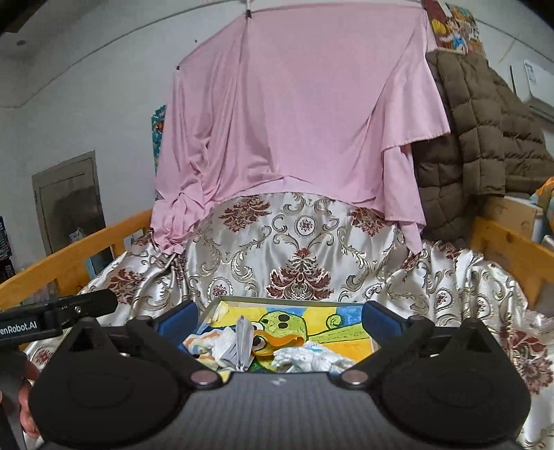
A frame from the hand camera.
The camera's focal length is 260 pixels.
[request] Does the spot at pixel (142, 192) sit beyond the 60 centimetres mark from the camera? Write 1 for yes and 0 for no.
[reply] 1
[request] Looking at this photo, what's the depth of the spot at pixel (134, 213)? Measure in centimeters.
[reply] Roughly 126.5 centimetres.
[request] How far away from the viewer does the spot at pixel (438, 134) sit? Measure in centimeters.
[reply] 60.5 centimetres, roughly.
